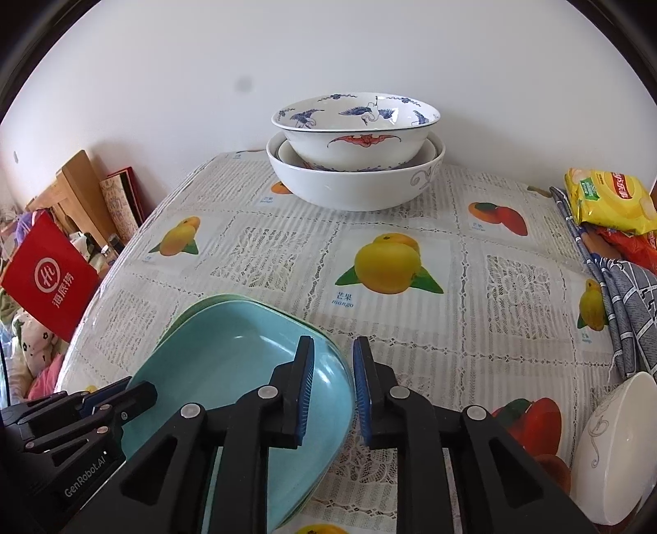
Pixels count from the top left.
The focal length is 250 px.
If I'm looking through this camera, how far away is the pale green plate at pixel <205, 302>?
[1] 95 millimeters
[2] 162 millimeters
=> 2
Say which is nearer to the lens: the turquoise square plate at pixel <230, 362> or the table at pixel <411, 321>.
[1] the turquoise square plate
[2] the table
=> 1
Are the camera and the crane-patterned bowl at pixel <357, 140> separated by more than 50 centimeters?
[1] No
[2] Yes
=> 1
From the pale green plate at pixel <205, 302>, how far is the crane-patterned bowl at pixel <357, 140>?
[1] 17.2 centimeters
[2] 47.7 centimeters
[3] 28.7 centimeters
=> 1
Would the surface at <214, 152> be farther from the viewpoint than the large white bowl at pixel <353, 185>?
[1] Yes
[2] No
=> 1
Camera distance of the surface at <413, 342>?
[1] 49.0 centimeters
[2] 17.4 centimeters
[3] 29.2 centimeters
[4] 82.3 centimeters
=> 2
